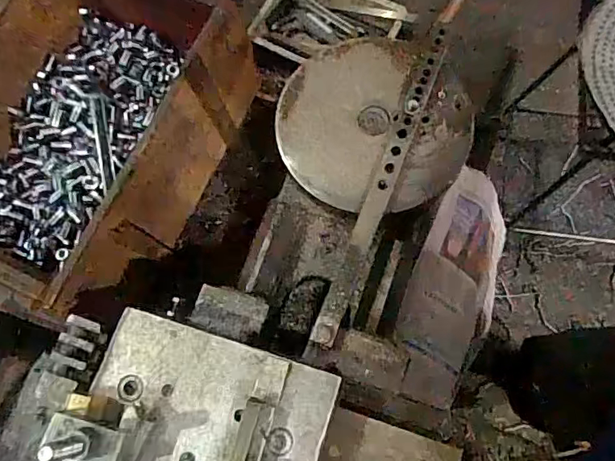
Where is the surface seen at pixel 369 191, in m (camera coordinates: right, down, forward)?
(0.057, -0.036, 0.458)

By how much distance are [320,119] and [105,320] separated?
319mm

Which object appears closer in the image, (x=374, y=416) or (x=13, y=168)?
(x=374, y=416)

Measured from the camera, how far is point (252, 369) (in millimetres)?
376

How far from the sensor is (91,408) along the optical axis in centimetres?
36.8

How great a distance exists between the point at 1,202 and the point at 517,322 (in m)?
1.114

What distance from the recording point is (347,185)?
0.468m

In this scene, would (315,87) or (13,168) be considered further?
(13,168)

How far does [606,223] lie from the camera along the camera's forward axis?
1300 mm

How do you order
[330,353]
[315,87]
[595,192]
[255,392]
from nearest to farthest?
[255,392] → [330,353] → [315,87] → [595,192]

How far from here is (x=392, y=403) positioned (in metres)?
0.415

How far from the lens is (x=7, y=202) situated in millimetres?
608

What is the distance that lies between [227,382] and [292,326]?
0.212 m

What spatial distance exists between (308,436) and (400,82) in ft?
1.088

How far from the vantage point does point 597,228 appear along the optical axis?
4.294ft

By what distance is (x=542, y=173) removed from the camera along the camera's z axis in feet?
4.431

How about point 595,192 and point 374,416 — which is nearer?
point 374,416

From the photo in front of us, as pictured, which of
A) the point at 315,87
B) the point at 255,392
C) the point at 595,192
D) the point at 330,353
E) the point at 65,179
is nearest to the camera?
the point at 255,392

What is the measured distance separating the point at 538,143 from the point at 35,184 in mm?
1176

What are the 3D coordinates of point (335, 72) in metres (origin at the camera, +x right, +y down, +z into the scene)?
(0.029, -0.158, 0.501)

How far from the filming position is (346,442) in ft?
1.286

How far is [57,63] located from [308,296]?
1.347 feet

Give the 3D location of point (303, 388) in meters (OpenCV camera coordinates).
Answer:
(-0.002, 0.116, 0.368)
